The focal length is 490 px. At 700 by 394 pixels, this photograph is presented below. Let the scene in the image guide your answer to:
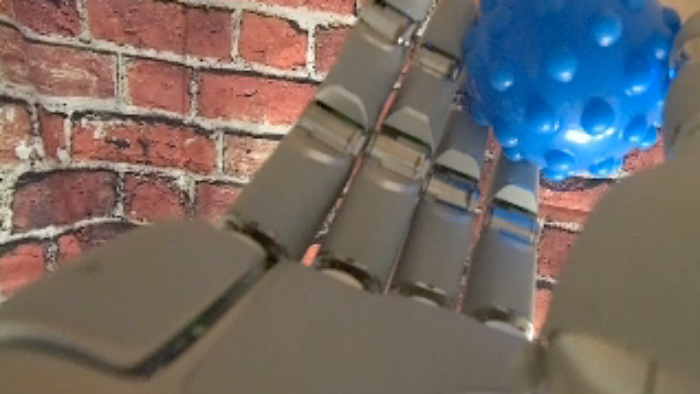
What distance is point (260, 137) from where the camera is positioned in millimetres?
649

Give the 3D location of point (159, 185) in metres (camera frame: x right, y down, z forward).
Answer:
(-0.226, -0.013, 0.679)

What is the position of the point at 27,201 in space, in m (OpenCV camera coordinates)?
(-0.322, 0.003, 0.597)

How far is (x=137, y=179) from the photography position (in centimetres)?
68.2

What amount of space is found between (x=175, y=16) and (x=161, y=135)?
13.5cm

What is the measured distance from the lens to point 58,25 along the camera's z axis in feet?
2.163

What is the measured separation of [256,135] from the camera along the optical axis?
2.131 ft

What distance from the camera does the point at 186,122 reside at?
2.181ft

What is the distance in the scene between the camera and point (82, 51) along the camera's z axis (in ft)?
2.187

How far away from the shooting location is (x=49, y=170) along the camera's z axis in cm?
61.9

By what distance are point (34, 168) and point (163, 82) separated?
158 millimetres

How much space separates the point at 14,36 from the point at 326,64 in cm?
31.2

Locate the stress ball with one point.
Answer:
[575,53]

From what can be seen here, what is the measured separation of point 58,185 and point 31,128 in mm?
68

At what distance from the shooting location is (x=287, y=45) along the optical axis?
0.626 m
